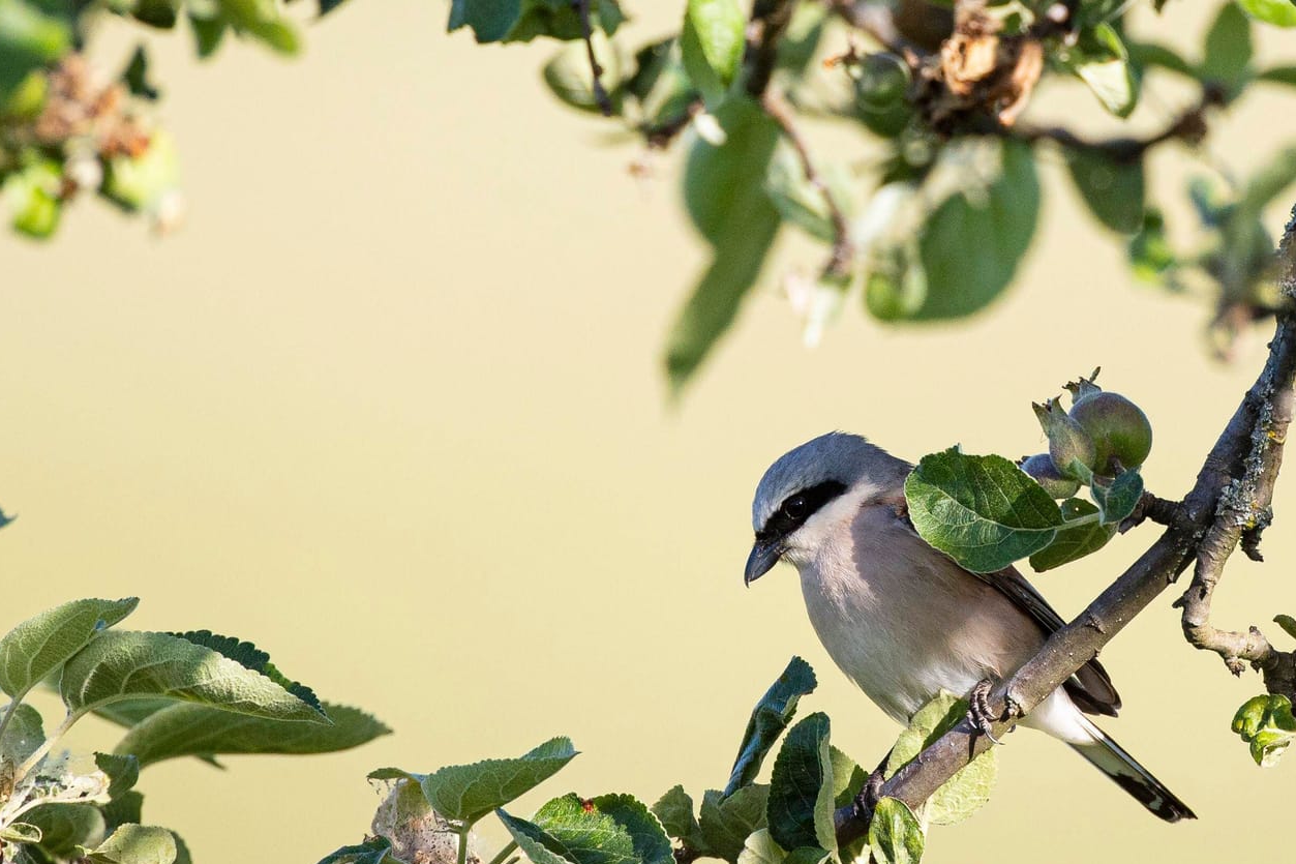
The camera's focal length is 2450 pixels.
The green leaf at 725,227 lies at a distance from the tree branch at 1224,466 of about 15 cm.
Measured from the camera, the serrated leaf at 242,734 is 73 cm away.
The estimated length of the green leaf at 725,227 is 8 cm.
Along its longest axis, the serrated leaf at 242,734 measures 9 cm.
